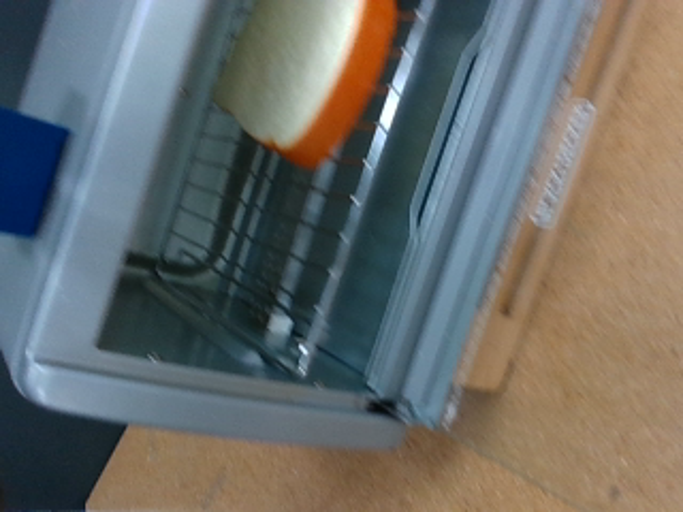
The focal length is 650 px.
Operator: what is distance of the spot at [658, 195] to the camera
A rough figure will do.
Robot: 33 centimetres
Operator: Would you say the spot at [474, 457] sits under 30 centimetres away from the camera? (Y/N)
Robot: N
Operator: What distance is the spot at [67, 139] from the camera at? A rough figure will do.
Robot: 27 centimetres
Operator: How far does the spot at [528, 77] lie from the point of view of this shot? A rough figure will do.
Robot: 32 centimetres
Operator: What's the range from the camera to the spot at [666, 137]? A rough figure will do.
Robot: 33 centimetres
